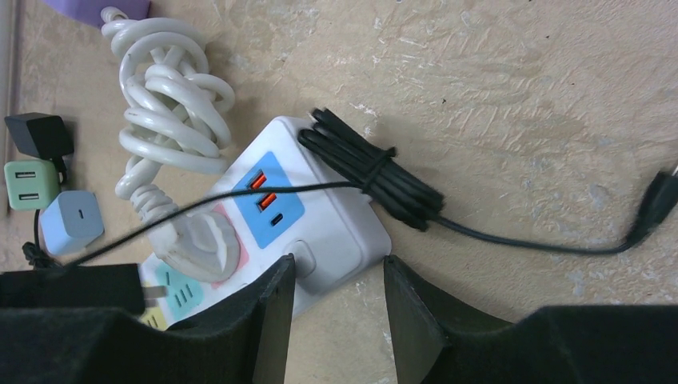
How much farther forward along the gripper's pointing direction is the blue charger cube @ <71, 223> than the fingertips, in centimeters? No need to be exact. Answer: Approximately 9 centimetres.
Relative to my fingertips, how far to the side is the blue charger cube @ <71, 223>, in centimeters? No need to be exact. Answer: 22 centimetres left.
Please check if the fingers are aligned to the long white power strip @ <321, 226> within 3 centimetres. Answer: Yes.
